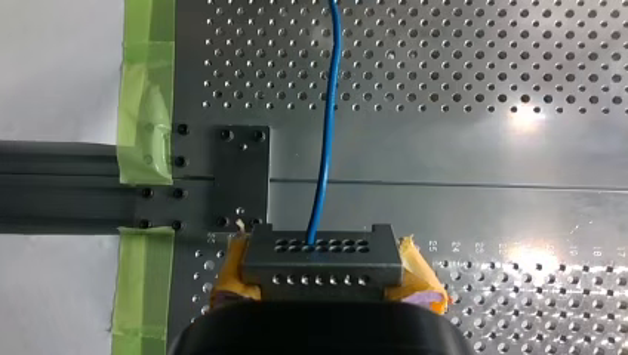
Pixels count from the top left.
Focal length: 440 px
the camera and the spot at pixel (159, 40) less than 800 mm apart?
yes

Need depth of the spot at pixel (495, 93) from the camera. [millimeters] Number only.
404

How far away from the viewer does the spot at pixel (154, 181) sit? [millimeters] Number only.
414

